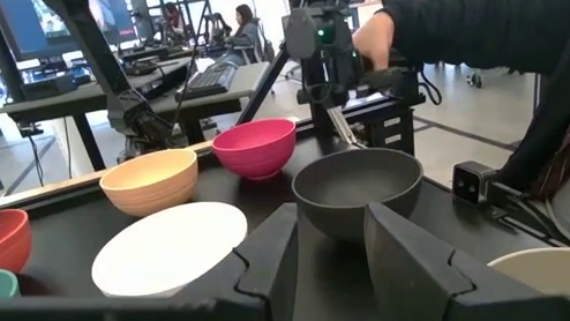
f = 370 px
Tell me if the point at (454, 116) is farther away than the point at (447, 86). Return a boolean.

False

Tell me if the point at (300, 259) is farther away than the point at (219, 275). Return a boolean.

True

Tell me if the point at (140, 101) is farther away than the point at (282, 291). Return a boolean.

True

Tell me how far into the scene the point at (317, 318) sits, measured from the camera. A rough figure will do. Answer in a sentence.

It's about 34 centimetres away.

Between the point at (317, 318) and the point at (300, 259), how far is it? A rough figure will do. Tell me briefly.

About 9 centimetres.

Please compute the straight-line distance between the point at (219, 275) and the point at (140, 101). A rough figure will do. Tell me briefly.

~71 centimetres

